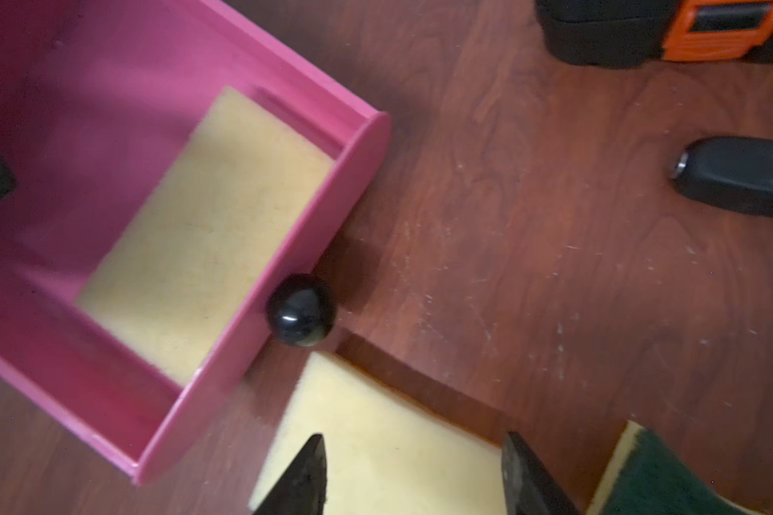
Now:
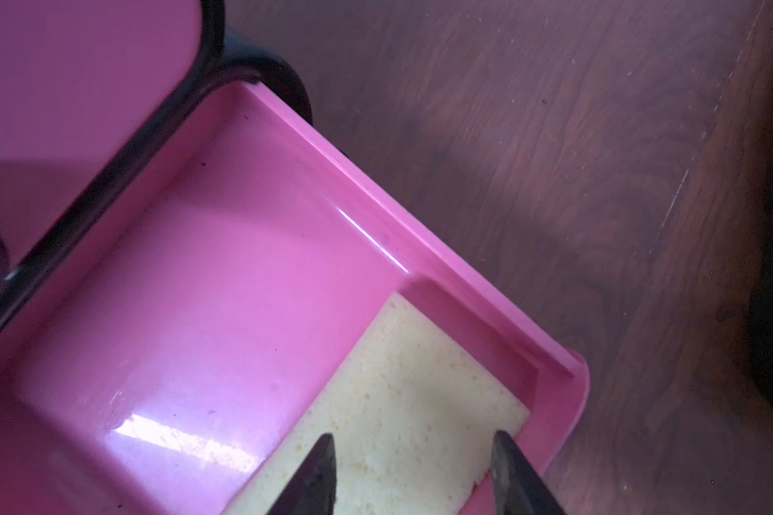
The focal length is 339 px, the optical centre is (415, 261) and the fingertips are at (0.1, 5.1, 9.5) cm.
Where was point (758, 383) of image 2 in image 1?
[554, 54]
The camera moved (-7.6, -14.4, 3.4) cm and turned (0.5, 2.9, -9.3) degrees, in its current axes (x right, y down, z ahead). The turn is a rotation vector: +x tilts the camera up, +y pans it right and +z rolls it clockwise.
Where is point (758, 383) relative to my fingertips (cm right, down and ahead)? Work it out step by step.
In image 1: (554, 54)
Lens distortion: small, but non-square pixels can throw off triangulation
Depth by eye: about 15.2 cm
Right of the camera: about 15.4 cm
Down from the camera: about 5.1 cm
Offset = (right, down, depth) - fingertips = (15.4, 5.1, 15.2) - (0.1, 5.1, 9.5) = (15.3, 0.0, 5.7) cm
Between the fingers? no
